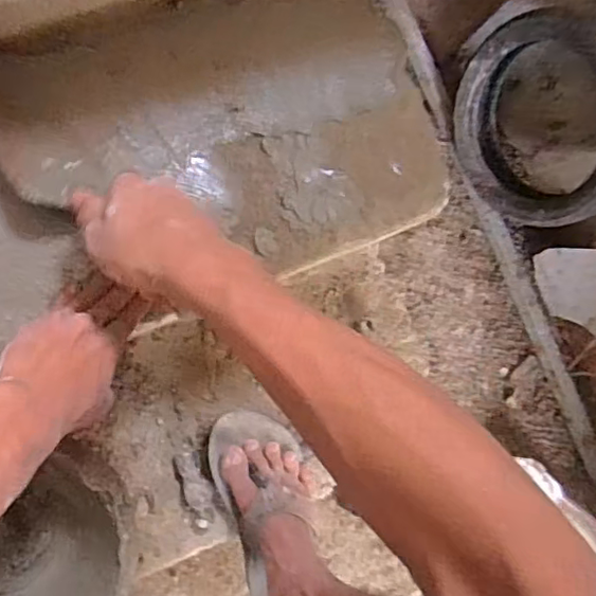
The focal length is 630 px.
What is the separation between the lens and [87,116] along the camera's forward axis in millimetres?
556

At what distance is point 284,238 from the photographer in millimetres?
597

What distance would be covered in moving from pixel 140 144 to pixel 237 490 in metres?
0.419

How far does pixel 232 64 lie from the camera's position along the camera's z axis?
2.002 ft

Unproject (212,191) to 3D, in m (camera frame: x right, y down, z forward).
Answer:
(-0.083, -0.098, 0.581)

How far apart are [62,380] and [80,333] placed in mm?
43

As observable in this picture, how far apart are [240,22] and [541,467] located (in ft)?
4.584

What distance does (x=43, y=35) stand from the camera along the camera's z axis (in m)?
0.543

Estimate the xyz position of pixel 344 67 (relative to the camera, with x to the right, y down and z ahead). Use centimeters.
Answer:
(3.9, -22.0, 62.5)

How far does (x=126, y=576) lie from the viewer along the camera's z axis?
0.600 m

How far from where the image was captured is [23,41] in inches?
21.10

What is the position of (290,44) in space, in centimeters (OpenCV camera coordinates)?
(-1.2, -24.4, 62.5)

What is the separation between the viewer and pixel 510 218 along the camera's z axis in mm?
1750

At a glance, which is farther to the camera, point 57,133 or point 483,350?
point 483,350

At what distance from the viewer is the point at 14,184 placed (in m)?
0.494

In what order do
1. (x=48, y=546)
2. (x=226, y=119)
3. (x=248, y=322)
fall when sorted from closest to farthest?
(x=248, y=322)
(x=226, y=119)
(x=48, y=546)

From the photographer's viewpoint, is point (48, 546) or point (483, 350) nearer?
point (48, 546)

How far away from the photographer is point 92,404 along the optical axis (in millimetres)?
453

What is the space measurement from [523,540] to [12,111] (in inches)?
19.61

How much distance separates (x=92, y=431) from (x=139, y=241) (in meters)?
0.416

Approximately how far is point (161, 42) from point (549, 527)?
518 mm

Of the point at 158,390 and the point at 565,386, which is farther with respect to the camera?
the point at 565,386

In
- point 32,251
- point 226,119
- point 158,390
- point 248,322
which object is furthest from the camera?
point 158,390
